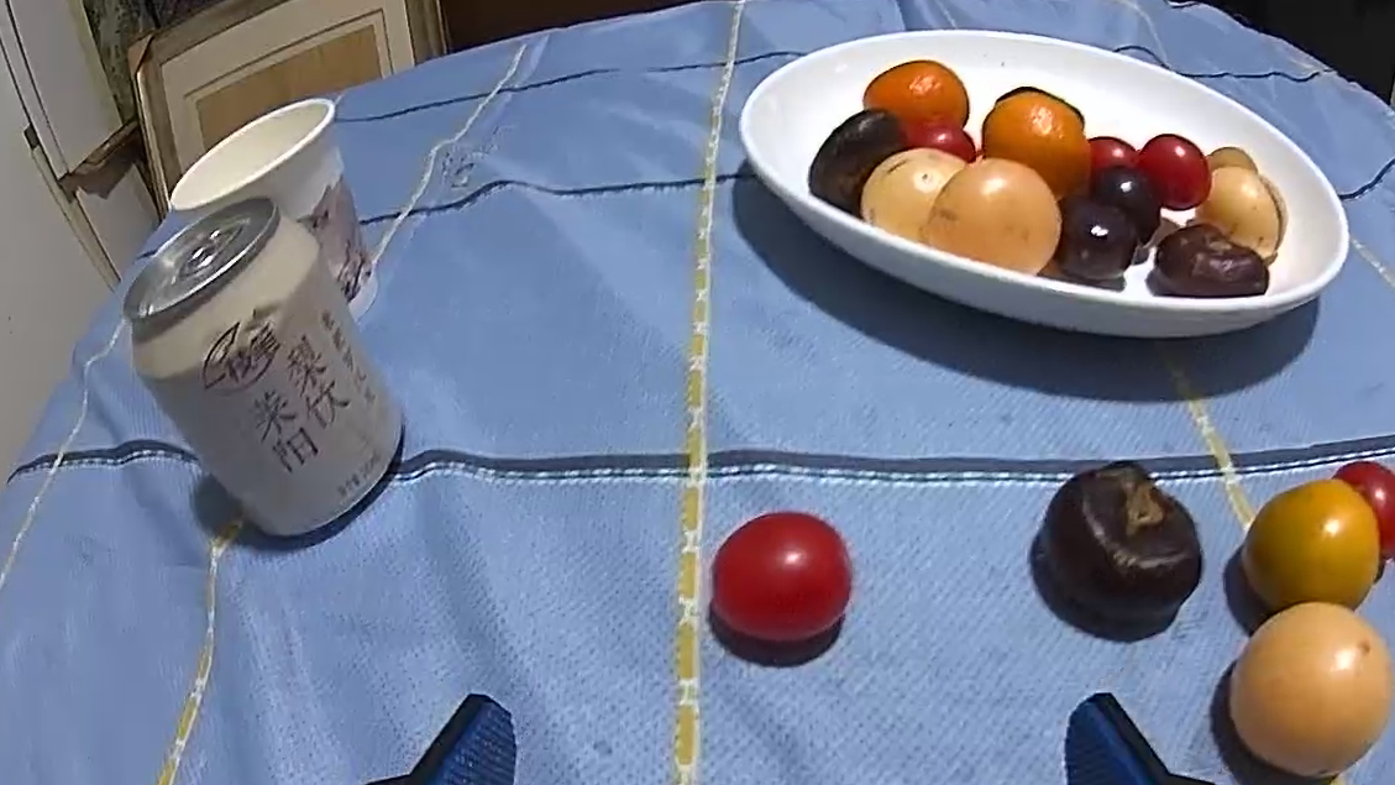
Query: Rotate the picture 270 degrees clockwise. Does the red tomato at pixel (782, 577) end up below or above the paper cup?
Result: above
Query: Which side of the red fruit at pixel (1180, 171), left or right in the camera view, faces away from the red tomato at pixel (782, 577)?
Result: right
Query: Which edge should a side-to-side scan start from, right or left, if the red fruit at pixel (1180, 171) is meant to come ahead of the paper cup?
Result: right
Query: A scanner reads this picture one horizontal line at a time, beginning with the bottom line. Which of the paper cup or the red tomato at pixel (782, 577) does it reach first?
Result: the red tomato
